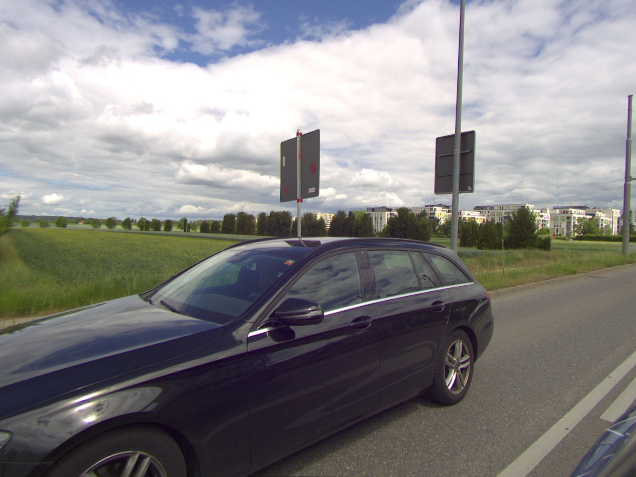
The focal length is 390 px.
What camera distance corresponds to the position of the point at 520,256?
107 ft

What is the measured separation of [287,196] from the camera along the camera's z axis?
6.57 metres

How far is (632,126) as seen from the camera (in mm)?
27609

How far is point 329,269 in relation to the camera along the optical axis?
328 cm

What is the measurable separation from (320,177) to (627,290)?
10.2 metres

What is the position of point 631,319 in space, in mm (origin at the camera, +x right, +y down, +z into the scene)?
(5682, 1407, 7412)

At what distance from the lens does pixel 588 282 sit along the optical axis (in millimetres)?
13070

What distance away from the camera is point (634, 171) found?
2755 cm

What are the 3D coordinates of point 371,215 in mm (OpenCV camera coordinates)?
(8301, -3540, 62422)

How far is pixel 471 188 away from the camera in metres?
10.8

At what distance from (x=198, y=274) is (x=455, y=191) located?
29.4 feet

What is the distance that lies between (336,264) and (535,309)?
657cm

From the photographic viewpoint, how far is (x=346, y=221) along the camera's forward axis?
214ft

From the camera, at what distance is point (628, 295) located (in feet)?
33.4

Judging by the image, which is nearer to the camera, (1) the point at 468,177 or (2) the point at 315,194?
(2) the point at 315,194

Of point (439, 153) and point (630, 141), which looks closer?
point (439, 153)

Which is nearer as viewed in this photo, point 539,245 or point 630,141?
point 630,141

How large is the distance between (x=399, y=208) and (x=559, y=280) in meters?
44.7

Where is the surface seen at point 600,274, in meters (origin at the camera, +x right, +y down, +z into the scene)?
(10.86, 1.33, 15.65)

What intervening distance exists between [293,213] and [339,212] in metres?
14.5

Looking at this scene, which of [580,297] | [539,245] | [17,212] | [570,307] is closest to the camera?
[570,307]

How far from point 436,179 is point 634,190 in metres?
24.0

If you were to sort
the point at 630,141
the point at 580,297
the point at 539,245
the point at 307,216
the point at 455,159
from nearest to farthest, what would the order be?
the point at 580,297 → the point at 455,159 → the point at 630,141 → the point at 539,245 → the point at 307,216
